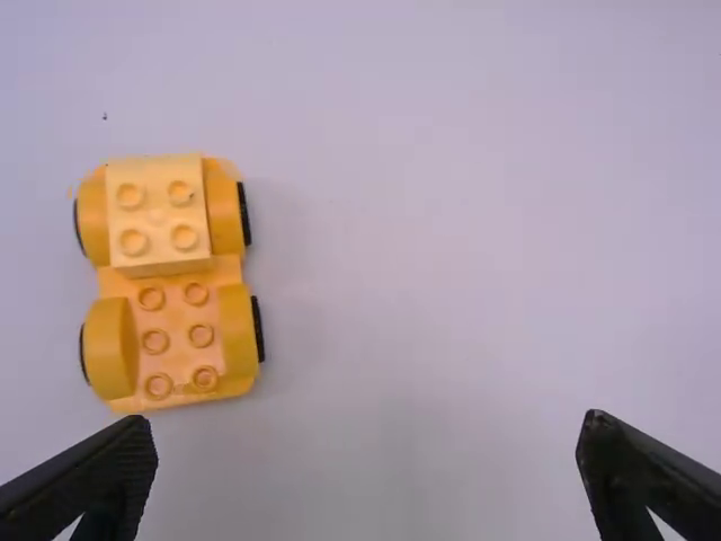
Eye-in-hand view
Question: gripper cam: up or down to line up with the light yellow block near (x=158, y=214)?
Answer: up

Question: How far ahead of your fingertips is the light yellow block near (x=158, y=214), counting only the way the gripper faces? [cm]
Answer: 7.3 cm

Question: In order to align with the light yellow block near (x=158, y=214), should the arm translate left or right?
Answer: left

